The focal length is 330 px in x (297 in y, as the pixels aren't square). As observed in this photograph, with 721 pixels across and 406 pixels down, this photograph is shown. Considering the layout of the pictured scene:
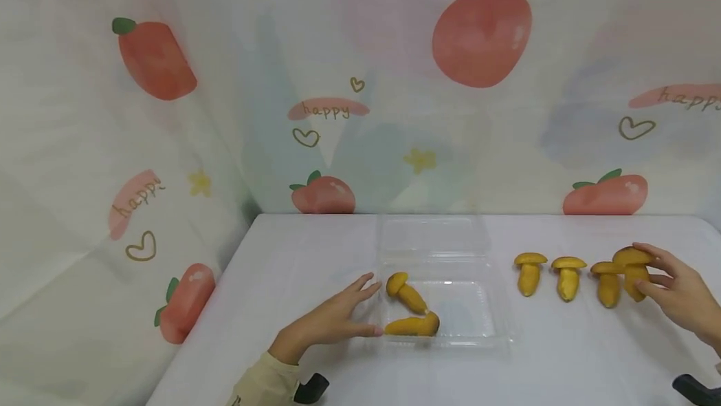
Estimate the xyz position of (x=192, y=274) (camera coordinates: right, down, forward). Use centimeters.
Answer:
(-31.5, 14.8, 63.8)

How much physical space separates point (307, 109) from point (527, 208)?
52.7cm

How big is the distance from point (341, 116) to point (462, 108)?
0.224m

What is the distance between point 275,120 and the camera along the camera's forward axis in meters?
0.674

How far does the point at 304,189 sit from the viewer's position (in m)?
0.785

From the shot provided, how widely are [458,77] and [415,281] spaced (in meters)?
0.412

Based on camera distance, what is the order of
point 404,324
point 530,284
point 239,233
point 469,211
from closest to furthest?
point 404,324, point 530,284, point 469,211, point 239,233

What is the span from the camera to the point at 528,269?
60.9 cm

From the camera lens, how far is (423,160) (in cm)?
67.2

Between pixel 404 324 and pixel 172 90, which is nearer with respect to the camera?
pixel 404 324

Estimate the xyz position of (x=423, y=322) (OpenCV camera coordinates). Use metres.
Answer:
(0.099, 0.209, 0.530)

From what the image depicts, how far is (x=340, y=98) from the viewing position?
60.8 centimetres

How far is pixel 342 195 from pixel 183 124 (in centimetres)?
36.8

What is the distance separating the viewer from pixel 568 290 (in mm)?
575

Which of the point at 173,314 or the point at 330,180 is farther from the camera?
the point at 330,180

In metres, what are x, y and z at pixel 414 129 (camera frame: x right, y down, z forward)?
(0.103, -0.156, 0.626)

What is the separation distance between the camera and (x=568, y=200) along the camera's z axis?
0.698 meters

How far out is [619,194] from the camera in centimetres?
67.2

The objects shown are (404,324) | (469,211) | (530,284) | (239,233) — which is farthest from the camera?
(239,233)

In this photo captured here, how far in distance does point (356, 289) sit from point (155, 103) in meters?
0.509

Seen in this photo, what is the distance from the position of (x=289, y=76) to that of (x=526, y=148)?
18.52 inches

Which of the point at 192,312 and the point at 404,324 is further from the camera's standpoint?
the point at 192,312

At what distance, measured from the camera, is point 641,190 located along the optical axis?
65.8 cm
